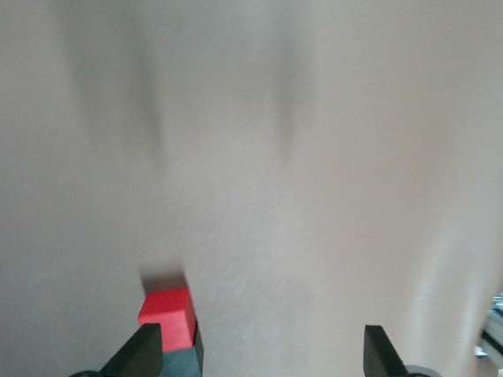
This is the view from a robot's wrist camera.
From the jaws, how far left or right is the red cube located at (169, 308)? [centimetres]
7 left
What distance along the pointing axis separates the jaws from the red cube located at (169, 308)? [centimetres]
8
